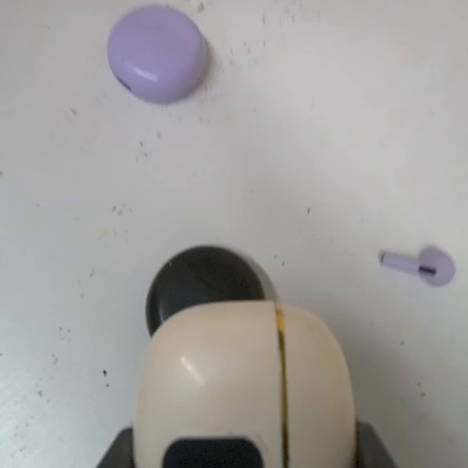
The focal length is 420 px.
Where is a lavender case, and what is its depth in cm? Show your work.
Location: (156, 52)
Opposite edges: (121, 17), (195, 90)
Apparent size = √((195 - 121)² + (90 - 17)²) = 104 px
Actual size ≈ 5.1 cm
Depth = focal length · actual size / apparent size = 420 · 5.1 / 104 = 20.6 cm
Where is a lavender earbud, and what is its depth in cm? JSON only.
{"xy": [423, 264], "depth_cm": 19.4}
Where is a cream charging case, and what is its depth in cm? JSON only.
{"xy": [212, 360], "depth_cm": 8.0}
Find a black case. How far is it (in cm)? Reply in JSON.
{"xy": [199, 279], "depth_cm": 17.0}
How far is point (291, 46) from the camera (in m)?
0.245
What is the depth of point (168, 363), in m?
0.082
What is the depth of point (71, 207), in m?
0.195
